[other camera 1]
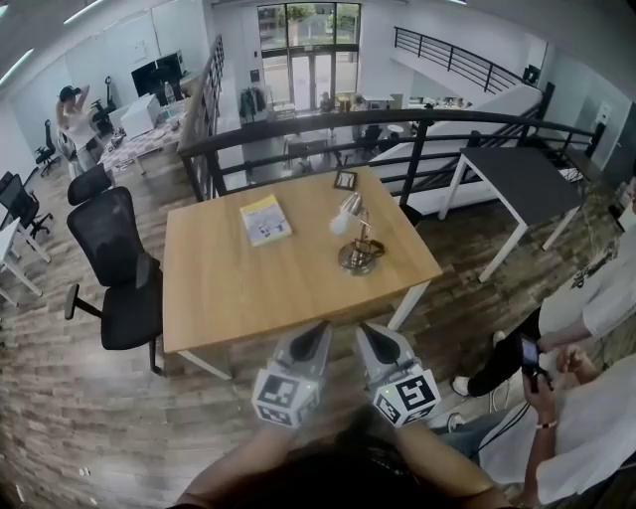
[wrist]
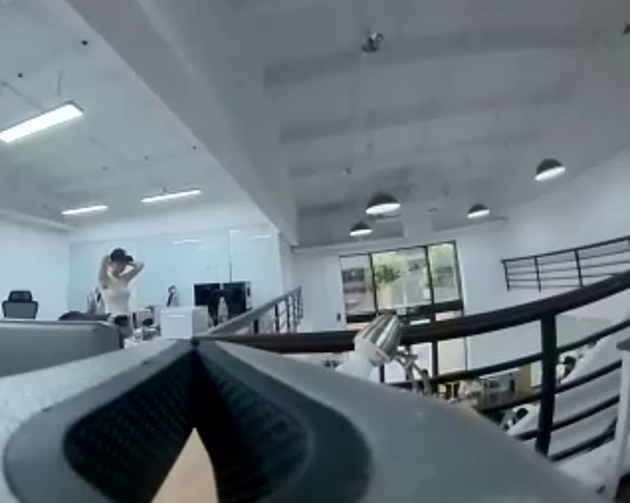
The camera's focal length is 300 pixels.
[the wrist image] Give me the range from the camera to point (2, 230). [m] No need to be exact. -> 3.8 meters.
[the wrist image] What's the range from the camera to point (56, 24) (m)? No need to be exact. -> 1.5 meters.
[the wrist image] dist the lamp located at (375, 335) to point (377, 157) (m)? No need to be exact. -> 6.2 meters.
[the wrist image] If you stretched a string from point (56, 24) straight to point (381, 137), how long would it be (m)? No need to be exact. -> 5.3 meters.
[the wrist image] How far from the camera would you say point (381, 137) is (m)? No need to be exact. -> 5.4 meters.
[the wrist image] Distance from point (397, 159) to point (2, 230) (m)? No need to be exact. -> 8.4 meters.
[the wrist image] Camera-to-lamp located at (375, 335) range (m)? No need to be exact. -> 0.4 meters.
